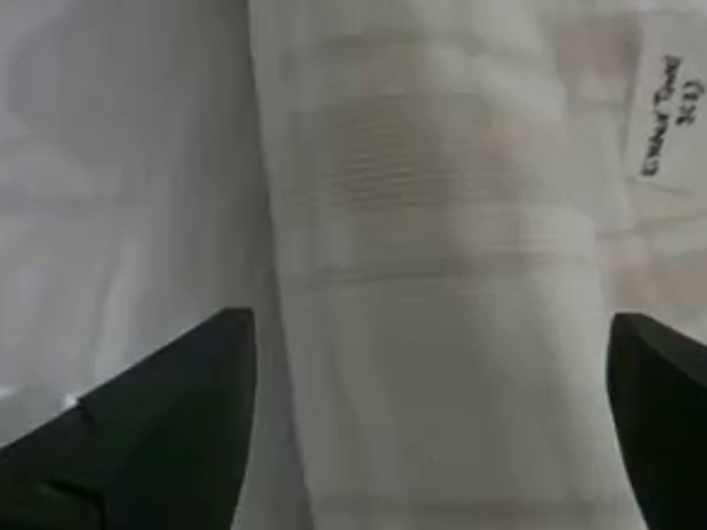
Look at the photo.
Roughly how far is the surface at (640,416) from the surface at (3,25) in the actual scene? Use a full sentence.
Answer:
The 3D distance between the surface at (640,416) and the surface at (3,25) comes to 13.1 cm.
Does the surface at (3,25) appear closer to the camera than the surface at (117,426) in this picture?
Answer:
no
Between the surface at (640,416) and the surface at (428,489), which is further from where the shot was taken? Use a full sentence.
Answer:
Measured from the camera, the farther of the surface at (428,489) and the surface at (640,416) is the surface at (428,489).
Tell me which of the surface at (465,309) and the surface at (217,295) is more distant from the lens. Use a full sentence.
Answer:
Between the surface at (465,309) and the surface at (217,295), the one lying at greater depth is the surface at (217,295).
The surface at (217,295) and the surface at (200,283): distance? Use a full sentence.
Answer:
Going straight from the surface at (217,295) to the surface at (200,283) covers 0.4 cm.
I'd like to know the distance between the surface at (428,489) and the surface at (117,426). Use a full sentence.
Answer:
The surface at (428,489) and the surface at (117,426) sit about 7.0 cm from each other.
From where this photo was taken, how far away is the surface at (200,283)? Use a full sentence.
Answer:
Measured from the camera, the surface at (200,283) is 15.9 cm away.
